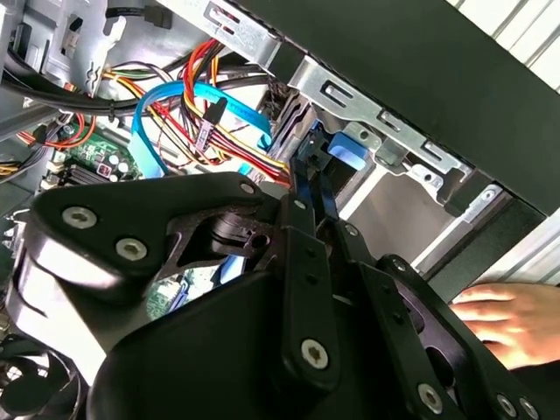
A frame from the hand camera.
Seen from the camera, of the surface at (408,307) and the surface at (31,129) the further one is the surface at (31,129).
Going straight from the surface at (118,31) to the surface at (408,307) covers 22.5 centimetres.
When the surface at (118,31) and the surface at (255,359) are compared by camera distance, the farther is the surface at (118,31).
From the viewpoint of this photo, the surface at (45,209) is 6.7 centimetres away.
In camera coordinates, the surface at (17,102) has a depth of 21.6 centimetres.
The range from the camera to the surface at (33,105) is 23.6 centimetres.
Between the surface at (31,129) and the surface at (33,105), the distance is 2.3 centimetres.
